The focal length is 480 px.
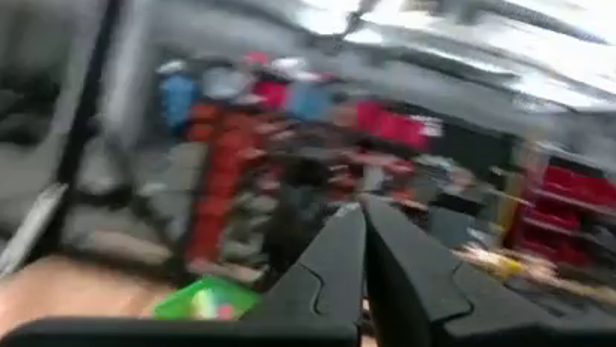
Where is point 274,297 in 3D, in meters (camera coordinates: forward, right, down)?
(0.066, -0.004, 0.016)

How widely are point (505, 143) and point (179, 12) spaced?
2.899 metres

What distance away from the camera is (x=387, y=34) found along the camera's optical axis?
3.992 metres

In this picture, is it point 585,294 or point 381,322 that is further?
point 585,294

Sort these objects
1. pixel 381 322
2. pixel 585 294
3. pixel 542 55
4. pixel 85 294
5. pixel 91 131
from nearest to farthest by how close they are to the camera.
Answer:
pixel 381 322 → pixel 85 294 → pixel 91 131 → pixel 585 294 → pixel 542 55

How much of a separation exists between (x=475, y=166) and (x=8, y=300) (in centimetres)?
380.7

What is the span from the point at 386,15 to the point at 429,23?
343 mm

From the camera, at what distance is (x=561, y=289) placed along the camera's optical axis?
225.9cm

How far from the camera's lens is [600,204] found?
388.8 cm

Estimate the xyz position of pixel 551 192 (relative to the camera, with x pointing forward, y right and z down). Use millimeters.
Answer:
(3900, 1970, 153)

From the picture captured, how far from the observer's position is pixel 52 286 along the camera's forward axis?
2.107 ft

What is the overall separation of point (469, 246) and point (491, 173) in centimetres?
176.0

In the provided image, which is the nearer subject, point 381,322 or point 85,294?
point 381,322

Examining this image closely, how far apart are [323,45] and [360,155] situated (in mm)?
2005

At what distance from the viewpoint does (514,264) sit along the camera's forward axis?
2333mm

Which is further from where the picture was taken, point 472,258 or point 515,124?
point 515,124

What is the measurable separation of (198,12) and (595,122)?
11.501 feet

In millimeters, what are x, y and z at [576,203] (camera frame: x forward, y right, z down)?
(3878, 2162, 236)

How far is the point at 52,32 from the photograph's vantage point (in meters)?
3.743

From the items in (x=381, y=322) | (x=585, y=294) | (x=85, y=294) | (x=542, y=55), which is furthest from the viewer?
(x=542, y=55)

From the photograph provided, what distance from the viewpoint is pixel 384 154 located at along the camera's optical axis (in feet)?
7.545

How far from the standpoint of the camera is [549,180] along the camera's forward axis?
3.921 meters

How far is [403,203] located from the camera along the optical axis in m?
2.361
